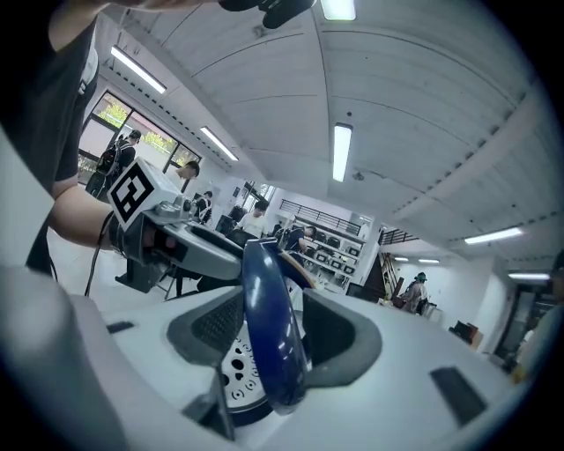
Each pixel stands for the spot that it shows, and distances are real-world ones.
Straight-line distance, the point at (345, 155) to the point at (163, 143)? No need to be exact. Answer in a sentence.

It comes to 455 cm.

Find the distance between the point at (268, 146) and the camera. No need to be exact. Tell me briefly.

About 261 cm.

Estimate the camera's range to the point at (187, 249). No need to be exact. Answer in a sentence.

The depth is 13 cm.

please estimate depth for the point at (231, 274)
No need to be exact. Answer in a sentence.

That's 14 cm.

